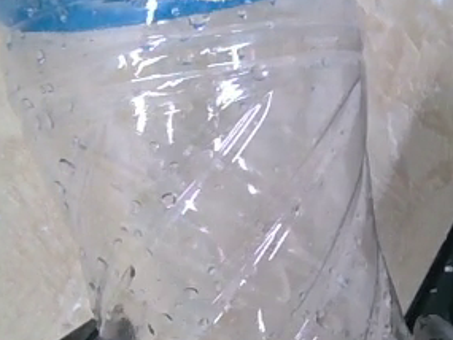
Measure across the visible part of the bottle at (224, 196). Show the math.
Physical size ≈ 4.8 cm
Edges: (72, 224), (366, 171)
Size in the image = √((366 - 72)² + (224 - 171)²) = 299 px
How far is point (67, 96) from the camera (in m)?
0.100
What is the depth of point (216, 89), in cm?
9.8
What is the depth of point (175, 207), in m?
0.099
